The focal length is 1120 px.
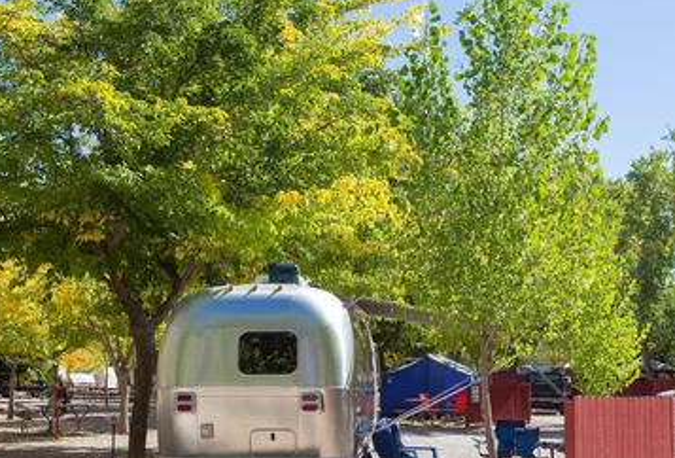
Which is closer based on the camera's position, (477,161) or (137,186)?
(477,161)

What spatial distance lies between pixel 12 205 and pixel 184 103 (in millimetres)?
2807

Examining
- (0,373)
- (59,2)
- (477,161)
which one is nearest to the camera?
(477,161)

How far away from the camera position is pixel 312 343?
38.7ft

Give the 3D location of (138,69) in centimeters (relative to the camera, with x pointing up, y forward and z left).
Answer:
(204, 1438, 253)

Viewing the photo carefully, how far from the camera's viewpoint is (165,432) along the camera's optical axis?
12.1 m

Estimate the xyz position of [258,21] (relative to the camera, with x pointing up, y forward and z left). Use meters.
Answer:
(2.80, 15.19, 1.07)

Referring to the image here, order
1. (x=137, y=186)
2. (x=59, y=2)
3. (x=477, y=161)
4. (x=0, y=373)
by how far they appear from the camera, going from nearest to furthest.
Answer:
(x=477, y=161) < (x=137, y=186) < (x=59, y=2) < (x=0, y=373)

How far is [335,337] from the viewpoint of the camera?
11889 mm

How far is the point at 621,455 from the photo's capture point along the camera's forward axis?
34.0ft

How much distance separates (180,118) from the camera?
13.2 metres

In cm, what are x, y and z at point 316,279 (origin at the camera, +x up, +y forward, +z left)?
(-75, 1684, 31)

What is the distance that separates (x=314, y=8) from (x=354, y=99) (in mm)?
2091

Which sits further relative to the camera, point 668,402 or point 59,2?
point 59,2

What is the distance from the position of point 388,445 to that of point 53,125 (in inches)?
213

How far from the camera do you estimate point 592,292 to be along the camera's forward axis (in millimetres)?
11294

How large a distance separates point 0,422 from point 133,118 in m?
21.2

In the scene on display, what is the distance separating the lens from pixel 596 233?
35.3 ft

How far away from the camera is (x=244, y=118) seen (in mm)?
14131

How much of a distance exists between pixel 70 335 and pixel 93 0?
11.6 meters

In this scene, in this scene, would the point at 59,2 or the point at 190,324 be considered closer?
the point at 190,324

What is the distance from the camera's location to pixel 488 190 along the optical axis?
10.4 m

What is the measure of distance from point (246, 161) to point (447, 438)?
1301 cm
